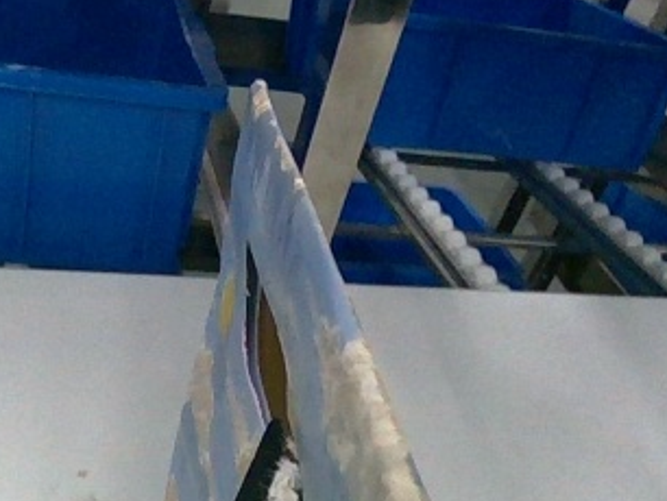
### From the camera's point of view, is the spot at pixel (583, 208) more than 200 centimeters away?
no

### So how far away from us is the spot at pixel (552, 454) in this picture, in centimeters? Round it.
62 centimeters or so.

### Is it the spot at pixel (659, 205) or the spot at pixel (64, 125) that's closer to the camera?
Should be the spot at pixel (64, 125).

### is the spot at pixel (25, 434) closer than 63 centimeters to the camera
yes

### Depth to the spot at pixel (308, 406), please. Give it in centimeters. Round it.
Roughly 9 centimeters.

